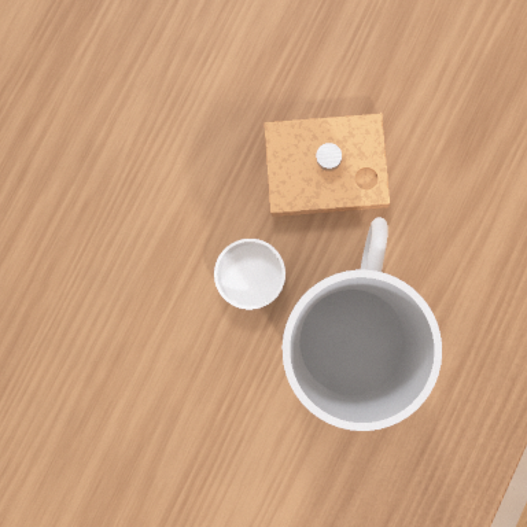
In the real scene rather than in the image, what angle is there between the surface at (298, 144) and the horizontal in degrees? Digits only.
0
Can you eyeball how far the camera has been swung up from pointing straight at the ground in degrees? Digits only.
7
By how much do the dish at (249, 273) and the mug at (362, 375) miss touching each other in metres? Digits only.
0.021
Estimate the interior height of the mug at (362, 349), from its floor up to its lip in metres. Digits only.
0.112
